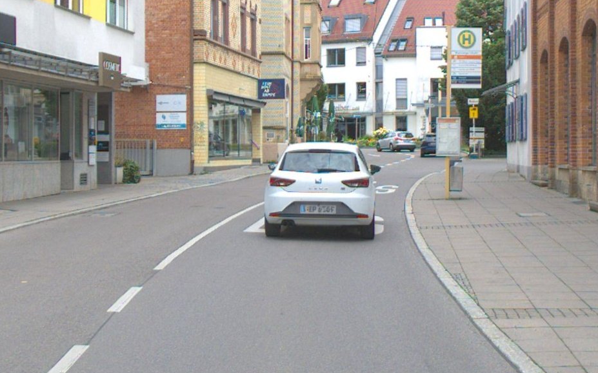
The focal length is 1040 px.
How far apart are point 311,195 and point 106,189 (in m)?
13.4

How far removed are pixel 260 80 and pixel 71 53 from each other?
2205 centimetres

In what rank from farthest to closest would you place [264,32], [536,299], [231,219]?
[264,32]
[231,219]
[536,299]

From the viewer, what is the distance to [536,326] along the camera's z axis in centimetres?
879

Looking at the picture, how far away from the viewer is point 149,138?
39.7 m

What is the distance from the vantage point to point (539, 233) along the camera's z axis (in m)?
16.2

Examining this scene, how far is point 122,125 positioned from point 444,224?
2386 cm

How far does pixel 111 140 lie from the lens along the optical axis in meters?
32.4

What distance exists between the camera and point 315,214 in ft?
50.3

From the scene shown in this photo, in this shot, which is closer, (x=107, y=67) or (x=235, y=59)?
(x=107, y=67)

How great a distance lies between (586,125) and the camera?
23.7 m

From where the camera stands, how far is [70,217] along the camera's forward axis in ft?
66.1

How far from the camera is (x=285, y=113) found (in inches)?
2183

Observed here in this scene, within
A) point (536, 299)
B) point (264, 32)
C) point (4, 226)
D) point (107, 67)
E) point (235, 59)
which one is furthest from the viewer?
point (264, 32)

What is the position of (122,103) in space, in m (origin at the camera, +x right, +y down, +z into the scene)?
(-6.81, -3.07, 40.03)

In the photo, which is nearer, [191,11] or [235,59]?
[191,11]

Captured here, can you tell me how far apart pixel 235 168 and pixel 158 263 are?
29.8 m

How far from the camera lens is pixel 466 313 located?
9.70m

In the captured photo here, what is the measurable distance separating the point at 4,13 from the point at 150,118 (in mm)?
17396

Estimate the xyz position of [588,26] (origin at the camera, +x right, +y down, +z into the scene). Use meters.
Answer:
(6.46, -3.42, 23.35)

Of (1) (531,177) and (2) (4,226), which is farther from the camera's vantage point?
(1) (531,177)

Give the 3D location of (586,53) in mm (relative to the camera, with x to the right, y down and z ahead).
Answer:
(6505, -2887, 23585)

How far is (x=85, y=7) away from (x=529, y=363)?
882 inches
